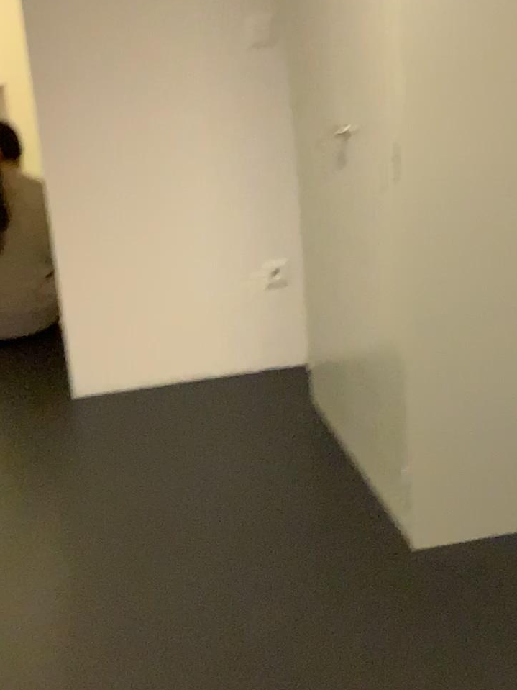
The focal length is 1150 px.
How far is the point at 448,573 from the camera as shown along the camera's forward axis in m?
2.70

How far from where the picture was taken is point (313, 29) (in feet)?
9.49

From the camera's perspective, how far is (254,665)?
2411 mm

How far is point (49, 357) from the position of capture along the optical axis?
4410mm

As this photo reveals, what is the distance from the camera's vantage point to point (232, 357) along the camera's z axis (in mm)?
3981

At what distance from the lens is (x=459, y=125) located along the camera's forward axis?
2480 mm

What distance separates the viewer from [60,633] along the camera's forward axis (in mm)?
2578

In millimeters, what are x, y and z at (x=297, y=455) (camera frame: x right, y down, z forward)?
(114, 323, 3387)

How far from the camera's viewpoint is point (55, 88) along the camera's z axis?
357cm

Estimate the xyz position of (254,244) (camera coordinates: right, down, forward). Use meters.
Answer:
(-0.01, -0.34, 3.88)

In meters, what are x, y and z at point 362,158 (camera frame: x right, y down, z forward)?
(0.24, -0.44, 2.66)

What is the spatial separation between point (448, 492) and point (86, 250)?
1558 mm

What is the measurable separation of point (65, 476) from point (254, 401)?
0.75m

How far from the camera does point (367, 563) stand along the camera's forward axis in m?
2.77
